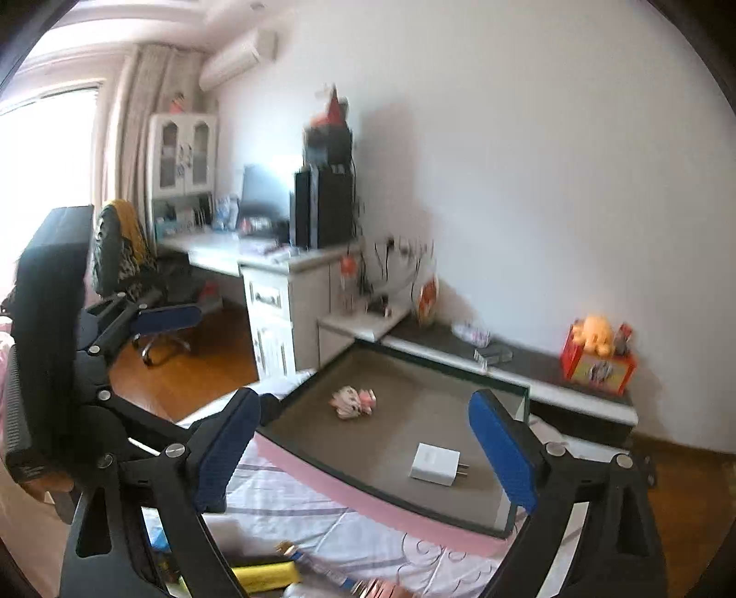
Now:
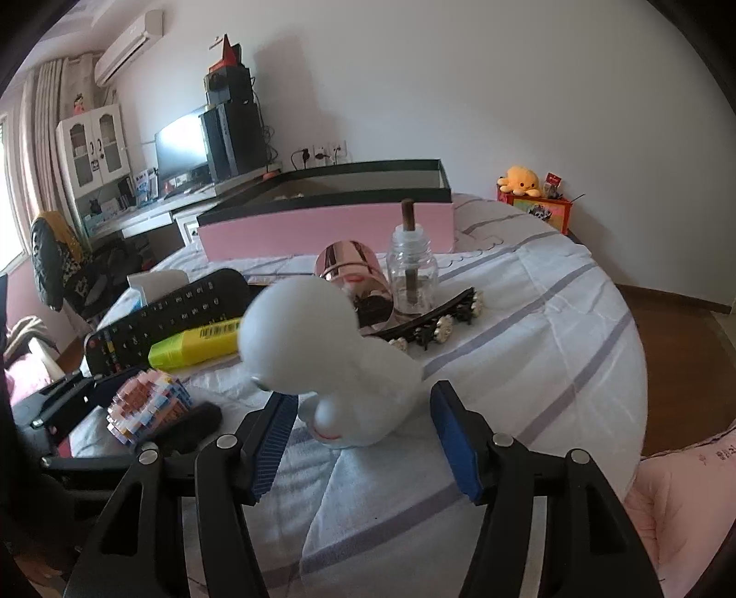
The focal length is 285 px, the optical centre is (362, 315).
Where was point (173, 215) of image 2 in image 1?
[241, 269]
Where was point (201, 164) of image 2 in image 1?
[283, 219]
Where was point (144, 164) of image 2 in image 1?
[228, 188]
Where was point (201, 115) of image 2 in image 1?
[293, 174]
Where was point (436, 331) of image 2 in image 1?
out of view
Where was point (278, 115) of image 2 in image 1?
[372, 192]
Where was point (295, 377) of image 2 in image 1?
out of view
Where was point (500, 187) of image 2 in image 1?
[573, 334]
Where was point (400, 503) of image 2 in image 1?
out of view
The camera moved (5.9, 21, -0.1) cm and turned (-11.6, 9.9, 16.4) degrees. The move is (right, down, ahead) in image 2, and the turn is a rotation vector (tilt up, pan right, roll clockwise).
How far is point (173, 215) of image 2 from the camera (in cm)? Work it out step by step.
Same point in image 1: (241, 269)
Lens distortion: too large to triangulate
Depth ≈ 101.2 cm
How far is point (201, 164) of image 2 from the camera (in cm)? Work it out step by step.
Same point in image 1: (283, 219)
Lens distortion: too large to triangulate
Depth ≈ 123.0 cm
